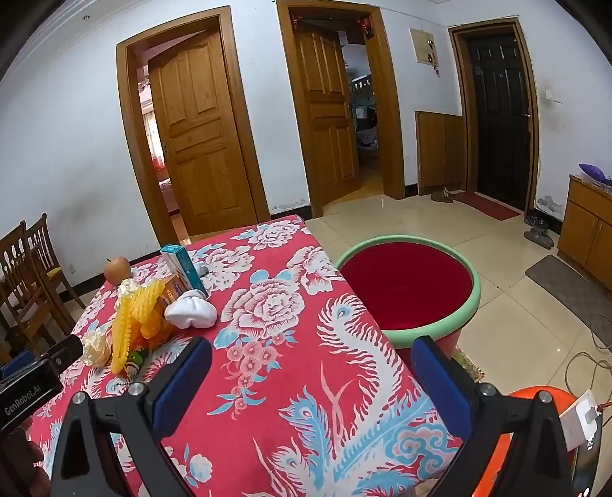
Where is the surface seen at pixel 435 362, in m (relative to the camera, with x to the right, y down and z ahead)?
(0.052, 0.044, 0.079)

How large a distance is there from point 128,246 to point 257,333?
206.3cm

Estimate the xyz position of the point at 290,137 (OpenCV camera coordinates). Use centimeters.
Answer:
(-12.5, -87.1, 175.9)

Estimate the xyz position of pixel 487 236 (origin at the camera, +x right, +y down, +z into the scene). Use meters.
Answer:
(1.310, -0.118, 1.390)

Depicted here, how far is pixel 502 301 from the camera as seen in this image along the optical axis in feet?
2.793

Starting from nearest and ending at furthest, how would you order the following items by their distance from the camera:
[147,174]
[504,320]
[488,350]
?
[488,350], [504,320], [147,174]

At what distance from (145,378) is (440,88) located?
9.507 ft

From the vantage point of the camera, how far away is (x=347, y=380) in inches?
7.44

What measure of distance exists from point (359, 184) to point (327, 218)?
0.936 meters

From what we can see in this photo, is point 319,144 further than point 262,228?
Yes

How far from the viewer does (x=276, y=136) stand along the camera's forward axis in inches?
67.91

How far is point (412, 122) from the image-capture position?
194.1 cm

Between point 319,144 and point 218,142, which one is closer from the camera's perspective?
point 218,142

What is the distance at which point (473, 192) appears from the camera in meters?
2.259

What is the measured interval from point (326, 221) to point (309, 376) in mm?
1839

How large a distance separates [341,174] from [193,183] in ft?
4.886

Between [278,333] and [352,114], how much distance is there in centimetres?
270.8

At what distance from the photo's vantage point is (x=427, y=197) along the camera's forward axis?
224.0cm

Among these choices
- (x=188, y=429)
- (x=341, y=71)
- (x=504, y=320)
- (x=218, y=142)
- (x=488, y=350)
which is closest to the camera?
(x=188, y=429)

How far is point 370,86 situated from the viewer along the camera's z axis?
3.370 meters

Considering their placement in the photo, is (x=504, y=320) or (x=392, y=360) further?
(x=504, y=320)

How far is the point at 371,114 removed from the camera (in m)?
3.550

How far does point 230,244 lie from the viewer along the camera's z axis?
0.508 metres
